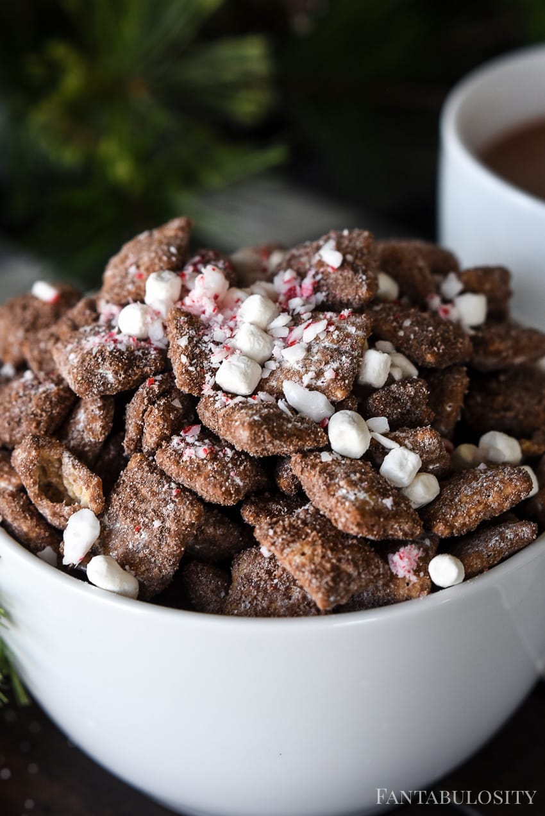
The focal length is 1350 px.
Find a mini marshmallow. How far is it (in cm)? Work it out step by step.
Pixel: (80, 535)
Opposite edges: (68, 563), (90, 510)
Size in pixels = √((90 − 68)² + (563 − 510)²) = 57 px
Real size ≈ 1.0 cm
Distance = focal length × real size ÷ size in pixels = 1350 × 1.0 ÷ 57 = 23.7 cm
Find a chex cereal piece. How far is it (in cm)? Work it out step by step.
Pixel: (149, 524)
Opposite edges: (147, 457), (149, 597)
Size in pixels = √((149 − 147)² + (597 − 457)²) = 140 px
Real size ≈ 2.5 cm
Distance = focal length × real size ÷ size in pixels = 1350 × 2.5 ÷ 140 = 24.1 cm
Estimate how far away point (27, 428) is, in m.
0.256
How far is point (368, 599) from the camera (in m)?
0.235
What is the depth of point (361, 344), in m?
0.248
